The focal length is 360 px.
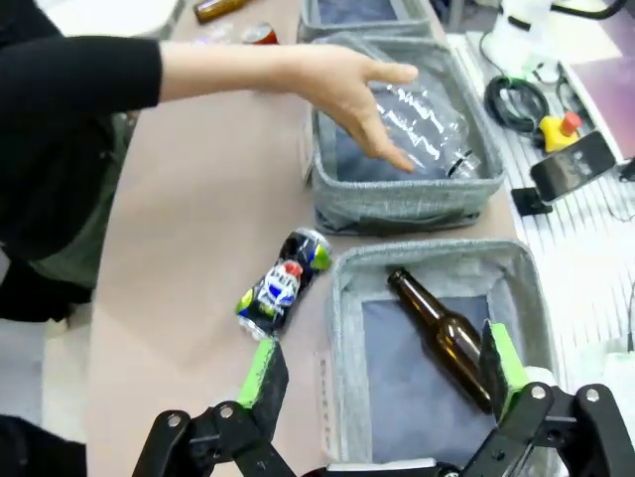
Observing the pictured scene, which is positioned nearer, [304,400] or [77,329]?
[304,400]

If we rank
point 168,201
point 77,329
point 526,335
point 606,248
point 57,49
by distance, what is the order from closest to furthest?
1. point 57,49
2. point 526,335
3. point 168,201
4. point 606,248
5. point 77,329

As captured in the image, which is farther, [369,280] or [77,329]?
[77,329]

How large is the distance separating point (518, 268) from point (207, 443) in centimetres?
38.0

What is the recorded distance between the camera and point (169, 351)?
0.407 m

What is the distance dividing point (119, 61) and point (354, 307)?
35.5cm

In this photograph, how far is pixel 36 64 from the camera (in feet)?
0.727

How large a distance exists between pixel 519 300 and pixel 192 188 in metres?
0.459

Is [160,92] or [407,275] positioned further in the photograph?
[407,275]

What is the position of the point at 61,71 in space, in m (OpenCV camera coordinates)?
(-0.229, -0.154, 0.236)

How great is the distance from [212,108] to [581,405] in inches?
24.06

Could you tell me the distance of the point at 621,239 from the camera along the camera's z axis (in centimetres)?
55.1

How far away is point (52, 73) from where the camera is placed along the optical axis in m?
0.232

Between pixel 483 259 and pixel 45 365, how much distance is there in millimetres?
1735

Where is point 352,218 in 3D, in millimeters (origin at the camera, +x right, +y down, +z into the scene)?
(41, -30, 416)

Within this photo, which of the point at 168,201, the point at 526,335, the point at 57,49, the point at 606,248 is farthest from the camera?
the point at 606,248

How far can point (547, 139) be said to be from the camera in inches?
24.01

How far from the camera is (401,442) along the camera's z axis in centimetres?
35.1

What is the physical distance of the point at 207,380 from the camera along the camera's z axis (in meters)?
0.392

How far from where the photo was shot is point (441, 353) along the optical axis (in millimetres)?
354

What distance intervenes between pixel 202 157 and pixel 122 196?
0.143m

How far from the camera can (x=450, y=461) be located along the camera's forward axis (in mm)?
336

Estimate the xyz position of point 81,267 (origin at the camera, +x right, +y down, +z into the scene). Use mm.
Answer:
(-440, 45, 572)
